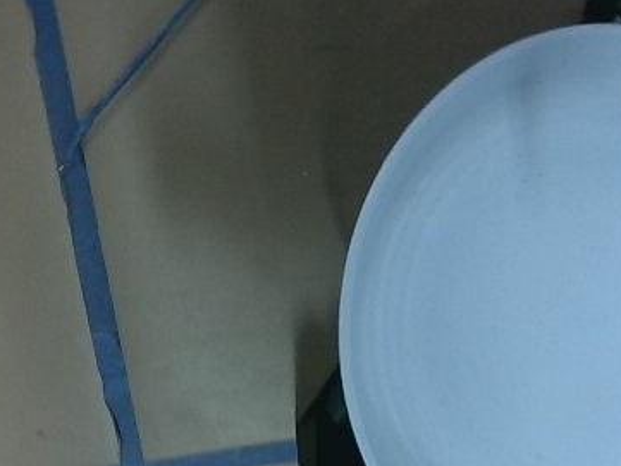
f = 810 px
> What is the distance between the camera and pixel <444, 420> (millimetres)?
286 mm
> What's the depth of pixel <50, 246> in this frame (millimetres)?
303 mm
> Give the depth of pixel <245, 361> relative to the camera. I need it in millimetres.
314 mm
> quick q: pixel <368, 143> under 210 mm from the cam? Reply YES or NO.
NO
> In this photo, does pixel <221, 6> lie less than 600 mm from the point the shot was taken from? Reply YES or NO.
YES
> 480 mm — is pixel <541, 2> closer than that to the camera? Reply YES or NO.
YES
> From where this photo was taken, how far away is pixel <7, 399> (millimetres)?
312 mm
